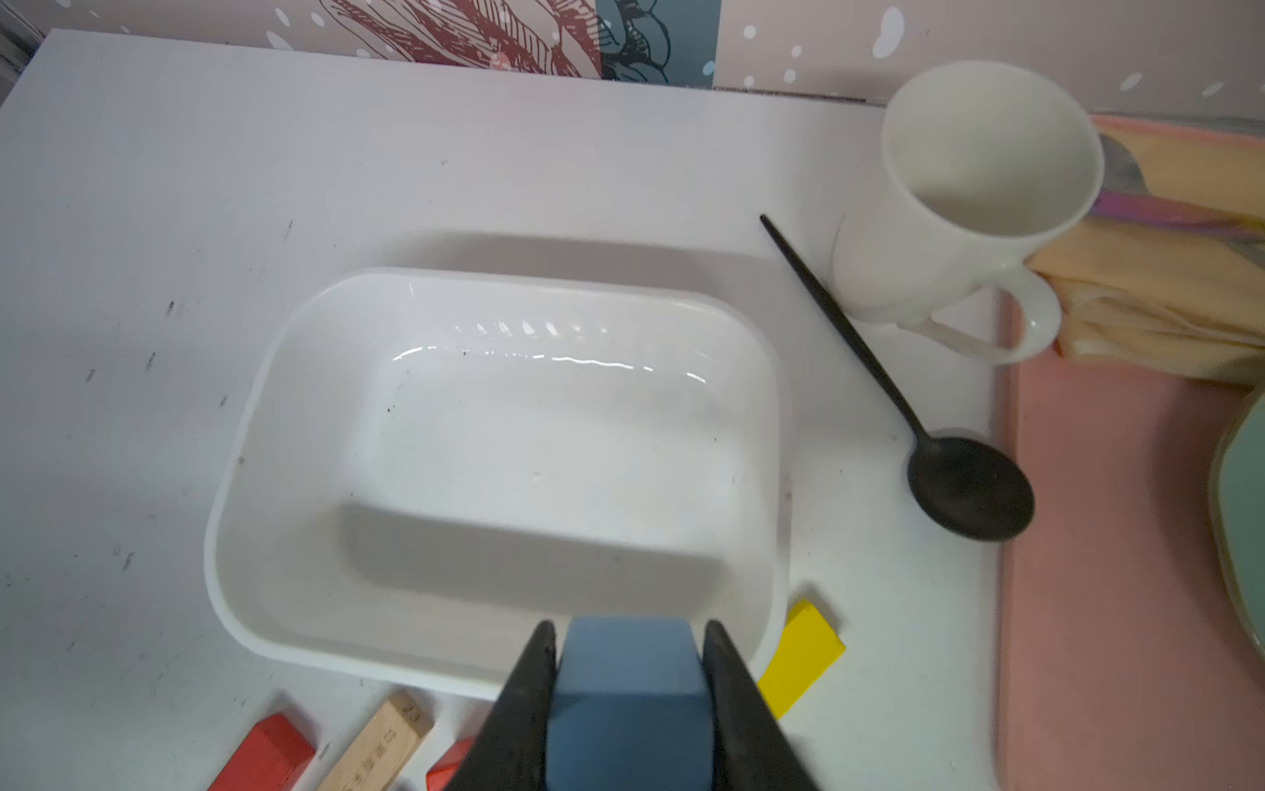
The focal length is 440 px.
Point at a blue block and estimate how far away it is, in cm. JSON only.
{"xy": [630, 712], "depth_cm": 7.6}
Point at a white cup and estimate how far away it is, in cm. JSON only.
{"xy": [985, 176], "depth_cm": 21.0}
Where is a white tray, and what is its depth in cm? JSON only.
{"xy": [511, 454], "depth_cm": 25.5}
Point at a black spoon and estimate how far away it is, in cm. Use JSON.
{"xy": [972, 490], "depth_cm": 21.9}
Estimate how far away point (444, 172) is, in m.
0.315
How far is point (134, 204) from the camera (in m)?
0.325
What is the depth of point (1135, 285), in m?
0.239
